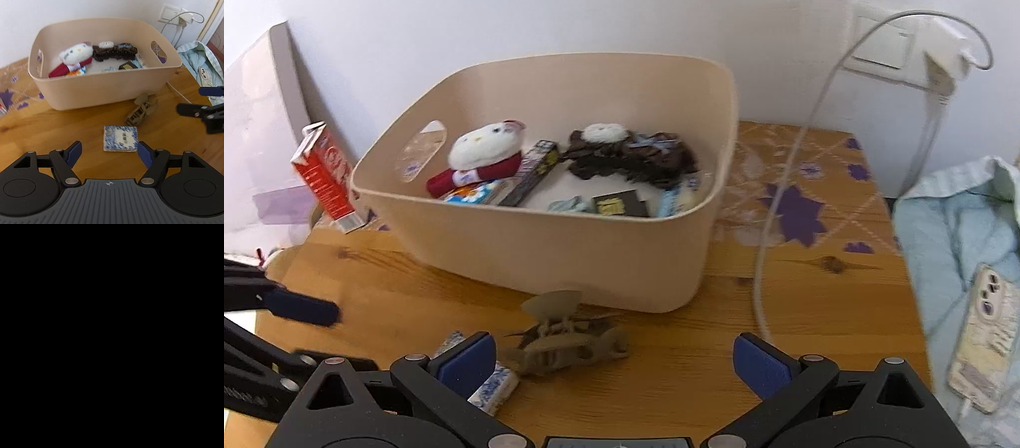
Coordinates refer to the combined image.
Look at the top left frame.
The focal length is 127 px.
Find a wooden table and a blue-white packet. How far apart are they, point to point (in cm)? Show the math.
Wooden table: at (41, 131), depth: about 25.3 cm
Blue-white packet: at (120, 139), depth: about 25.5 cm
Difference across the image: about 17.5 cm
Depth difference = 25.5 - 25.3 = 0.2 cm
Total distance = sqrt(difference across the image^2 + depth difference^2) = sqrt(17.5^2 + 0.2^2) = 17.5 cm
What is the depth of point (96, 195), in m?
0.05
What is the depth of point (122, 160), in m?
0.24
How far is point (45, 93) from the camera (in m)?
0.20
